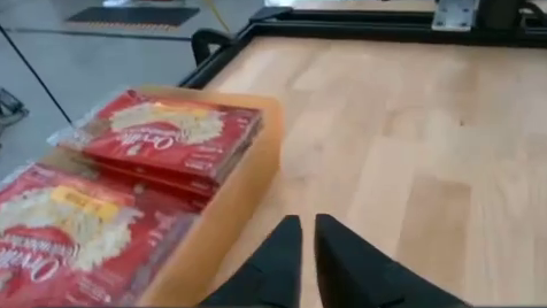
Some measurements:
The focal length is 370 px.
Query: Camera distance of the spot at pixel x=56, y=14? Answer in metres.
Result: Roughly 4.070 m.
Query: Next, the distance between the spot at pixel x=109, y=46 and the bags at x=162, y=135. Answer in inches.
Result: Looks like 125.7 in.
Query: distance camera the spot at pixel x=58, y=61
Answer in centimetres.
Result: I'd estimate 304.7 cm.
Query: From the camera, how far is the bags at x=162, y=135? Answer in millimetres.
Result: Its depth is about 330 mm.
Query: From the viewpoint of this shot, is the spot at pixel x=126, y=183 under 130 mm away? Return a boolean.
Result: false
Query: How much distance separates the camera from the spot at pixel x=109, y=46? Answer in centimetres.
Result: Its depth is about 312.9 cm.
